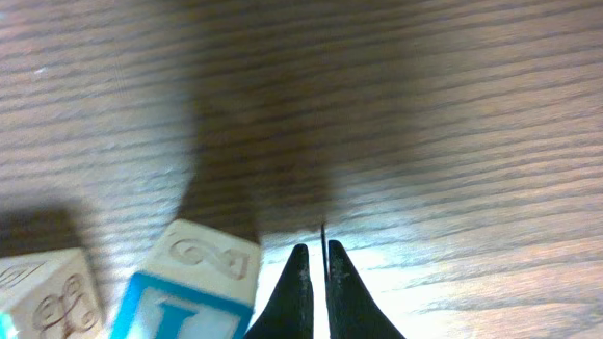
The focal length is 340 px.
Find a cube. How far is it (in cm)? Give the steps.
Location: (190, 293)
Endpoints: (133, 274), (252, 312)
Size in pixels = √((252 - 133)² + (312 - 274)²) = 125 px
True size ≈ 3.1 cm
Distance = focal length · true size / size in pixels = 340 · 3.1 / 125 = 8.4 cm
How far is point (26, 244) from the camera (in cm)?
10.2
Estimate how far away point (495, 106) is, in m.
0.105
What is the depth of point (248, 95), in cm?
9.9
